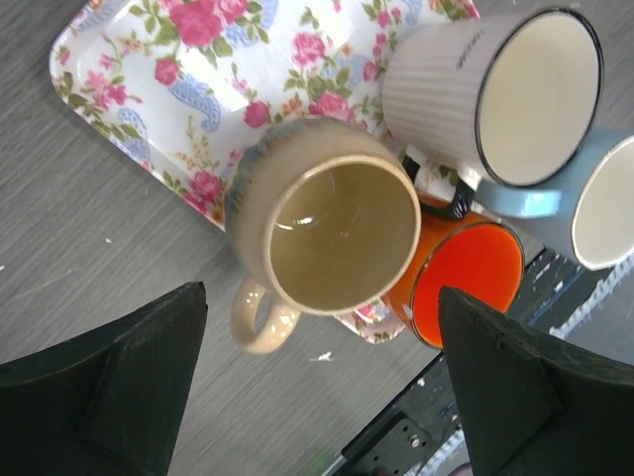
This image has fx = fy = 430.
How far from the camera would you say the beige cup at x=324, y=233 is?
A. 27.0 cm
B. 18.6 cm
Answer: A
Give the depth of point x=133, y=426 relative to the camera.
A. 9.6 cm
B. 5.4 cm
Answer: A
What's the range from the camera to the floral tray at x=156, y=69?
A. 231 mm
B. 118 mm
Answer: A
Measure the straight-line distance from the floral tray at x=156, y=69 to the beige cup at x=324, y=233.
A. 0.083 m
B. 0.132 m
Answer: B
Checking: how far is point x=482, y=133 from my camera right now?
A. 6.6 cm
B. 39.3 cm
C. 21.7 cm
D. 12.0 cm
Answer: C
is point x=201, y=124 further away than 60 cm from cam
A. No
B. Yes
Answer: A
